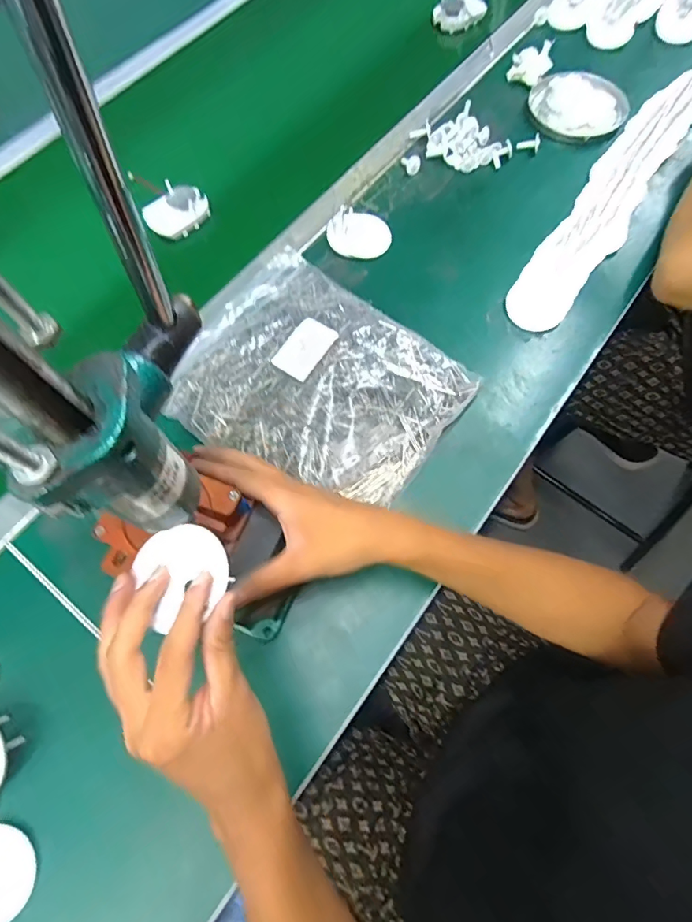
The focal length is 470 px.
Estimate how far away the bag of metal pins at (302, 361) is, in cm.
47.1
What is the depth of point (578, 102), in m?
0.644
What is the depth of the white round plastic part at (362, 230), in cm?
56.2
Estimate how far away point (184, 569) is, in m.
0.282
